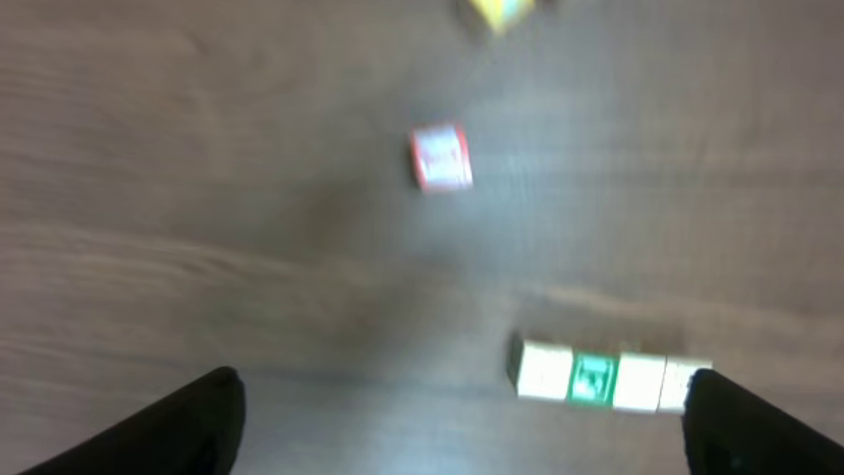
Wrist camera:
Prompt: Counting the red-bordered block at (438, 141) and the green-bordered block at (593, 377), how many lie further right in the image than the green-bordered block at (593, 377): one or none?
Response: none

Prompt: If this image were projected onto a thin screen and watched from in front of the screen, would the green-bordered block at (593, 377) appear to the right or left of the red-bordered block at (438, 141)?
Response: right

